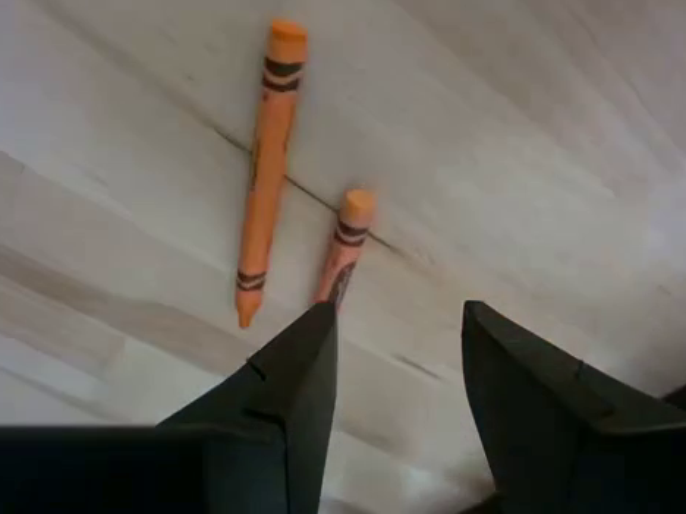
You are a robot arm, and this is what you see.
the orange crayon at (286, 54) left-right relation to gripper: left
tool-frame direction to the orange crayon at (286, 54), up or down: up
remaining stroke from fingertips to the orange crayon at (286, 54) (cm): 1.6
